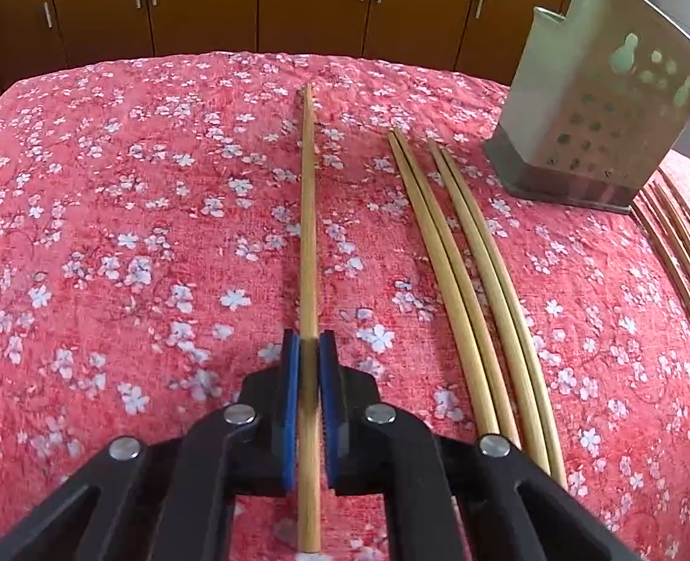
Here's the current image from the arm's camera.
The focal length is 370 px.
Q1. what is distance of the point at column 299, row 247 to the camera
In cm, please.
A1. 15.9

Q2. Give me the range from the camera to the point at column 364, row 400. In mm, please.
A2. 81

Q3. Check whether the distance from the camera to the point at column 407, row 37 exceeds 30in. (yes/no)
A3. yes

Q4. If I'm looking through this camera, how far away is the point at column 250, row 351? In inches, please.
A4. 5.1

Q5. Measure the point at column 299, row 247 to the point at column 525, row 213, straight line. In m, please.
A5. 0.135

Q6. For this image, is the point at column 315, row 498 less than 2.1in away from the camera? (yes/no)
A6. no

